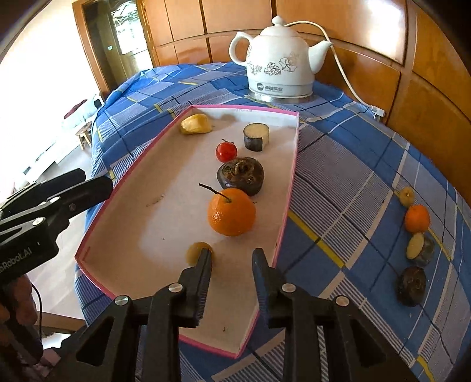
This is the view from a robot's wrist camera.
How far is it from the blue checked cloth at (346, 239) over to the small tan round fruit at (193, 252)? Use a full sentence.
The actual distance between the blue checked cloth at (346, 239) and the small tan round fruit at (193, 252) is close to 5.8 inches.
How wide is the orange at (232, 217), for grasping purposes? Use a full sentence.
The span of the orange at (232, 217) from edge to edge is 1.6 inches.
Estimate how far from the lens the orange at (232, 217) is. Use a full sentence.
From the lens, the orange at (232, 217) is about 5.6 inches away.
